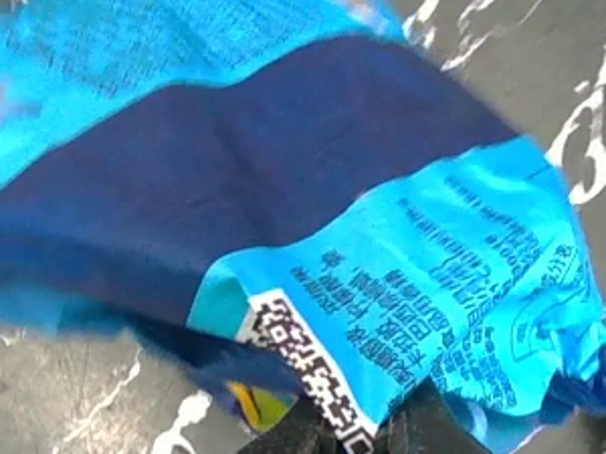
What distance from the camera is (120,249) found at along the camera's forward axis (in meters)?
0.12

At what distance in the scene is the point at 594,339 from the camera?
0.16 metres

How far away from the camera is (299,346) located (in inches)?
4.49

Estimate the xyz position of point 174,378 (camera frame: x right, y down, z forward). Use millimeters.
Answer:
(-42, 51, 270)

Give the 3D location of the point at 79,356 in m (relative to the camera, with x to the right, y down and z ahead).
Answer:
(-0.072, 0.043, 0.269)

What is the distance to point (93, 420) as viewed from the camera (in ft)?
0.89

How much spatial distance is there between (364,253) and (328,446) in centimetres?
3.3

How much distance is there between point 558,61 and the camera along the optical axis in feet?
0.89

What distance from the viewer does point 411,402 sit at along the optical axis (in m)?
0.11

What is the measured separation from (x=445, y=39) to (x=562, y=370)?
0.484 feet

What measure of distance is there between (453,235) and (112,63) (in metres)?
0.07

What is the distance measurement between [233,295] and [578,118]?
19.3cm

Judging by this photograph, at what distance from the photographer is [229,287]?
118 mm

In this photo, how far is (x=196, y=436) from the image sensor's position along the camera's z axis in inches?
10.71

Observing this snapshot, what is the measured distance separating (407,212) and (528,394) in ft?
0.14

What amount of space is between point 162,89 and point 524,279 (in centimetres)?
7.1

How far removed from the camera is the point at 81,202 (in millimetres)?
127

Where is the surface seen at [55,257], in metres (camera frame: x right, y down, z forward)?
(-0.037, 0.005, 0.126)
